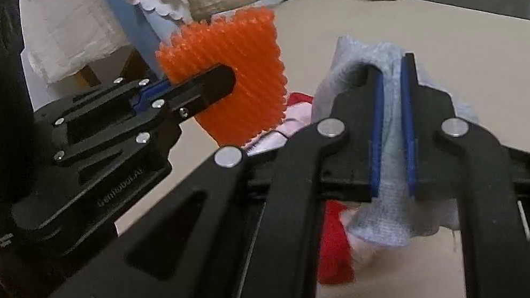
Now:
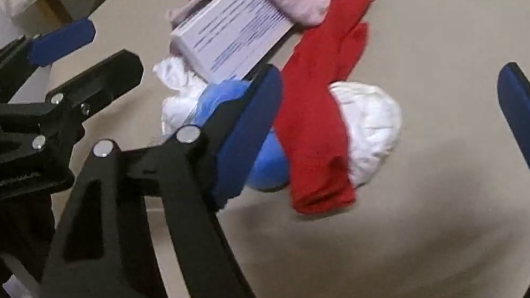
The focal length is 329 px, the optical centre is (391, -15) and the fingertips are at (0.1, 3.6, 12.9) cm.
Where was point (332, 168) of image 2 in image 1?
[339, 267]
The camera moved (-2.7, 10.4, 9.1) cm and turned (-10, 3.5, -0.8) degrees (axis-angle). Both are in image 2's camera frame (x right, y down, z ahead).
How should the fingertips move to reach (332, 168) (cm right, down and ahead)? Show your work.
Match in image 1: (339, 267)
Lens distortion: too large to triangulate
Depth by eye ≈ 12.8 cm
Right of the camera ≈ -2.6 cm
Down from the camera ≈ 8.1 cm
From the fingertips = (right, down, depth) - fingertips = (-2.6, 8.1, 12.8) - (0.1, 3.6, 12.9) = (-2.7, 4.5, -0.1) cm
Would the fingertips close on that exact spot? no
